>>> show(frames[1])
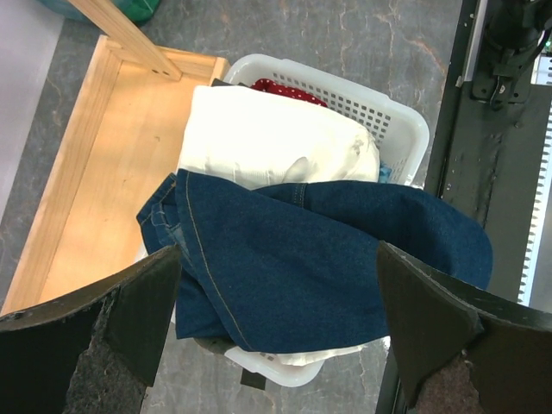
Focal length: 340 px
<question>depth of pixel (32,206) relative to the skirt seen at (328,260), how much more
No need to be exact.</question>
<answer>303 millimeters</answer>
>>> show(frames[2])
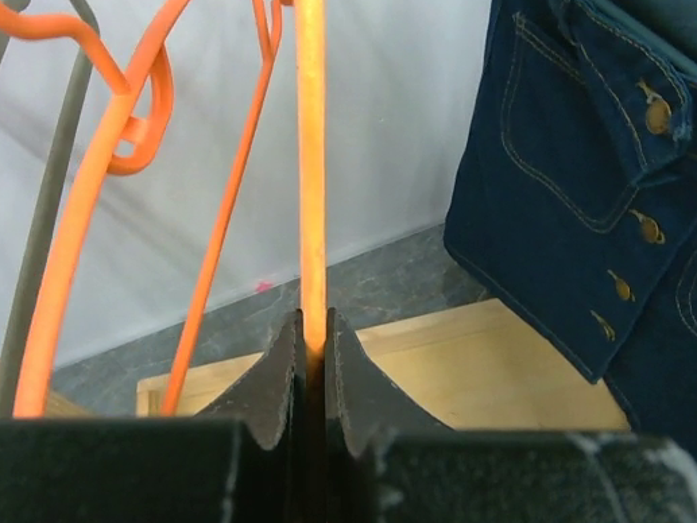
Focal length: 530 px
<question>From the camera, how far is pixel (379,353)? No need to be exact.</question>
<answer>622 millimeters</answer>
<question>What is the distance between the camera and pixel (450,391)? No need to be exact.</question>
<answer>599 millimeters</answer>
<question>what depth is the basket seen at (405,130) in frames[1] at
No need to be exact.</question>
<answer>396 millimeters</answer>
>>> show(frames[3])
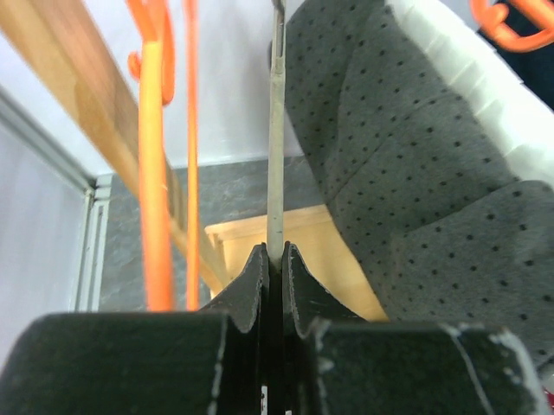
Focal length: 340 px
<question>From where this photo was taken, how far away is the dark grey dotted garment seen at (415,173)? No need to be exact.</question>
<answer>284 millimeters</answer>
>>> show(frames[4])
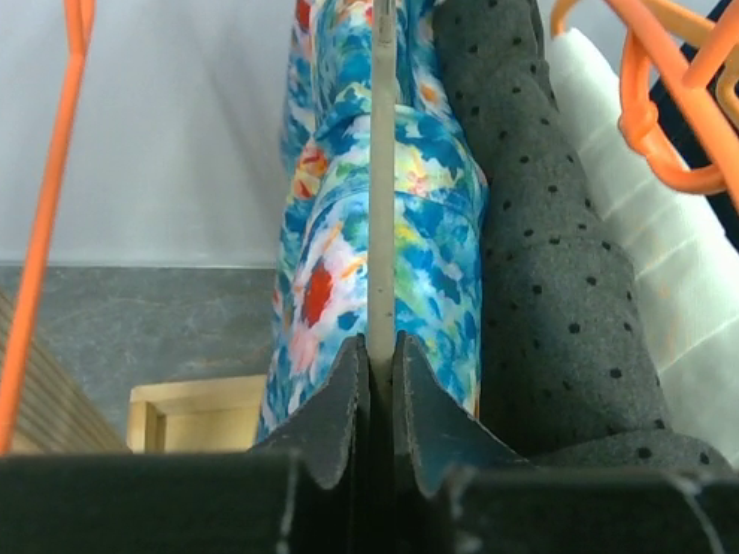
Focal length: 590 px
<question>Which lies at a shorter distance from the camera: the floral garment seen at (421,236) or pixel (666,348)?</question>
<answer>The floral garment seen at (421,236)</answer>
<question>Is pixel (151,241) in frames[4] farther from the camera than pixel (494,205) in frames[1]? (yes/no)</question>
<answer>Yes</answer>
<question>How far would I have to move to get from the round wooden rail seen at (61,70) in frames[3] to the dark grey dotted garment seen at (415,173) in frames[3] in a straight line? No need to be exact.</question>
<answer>252 millimeters</answer>
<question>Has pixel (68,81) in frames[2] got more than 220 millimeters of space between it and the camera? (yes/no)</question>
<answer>Yes</answer>
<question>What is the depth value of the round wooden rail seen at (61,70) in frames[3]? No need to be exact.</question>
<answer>136 millimeters</answer>
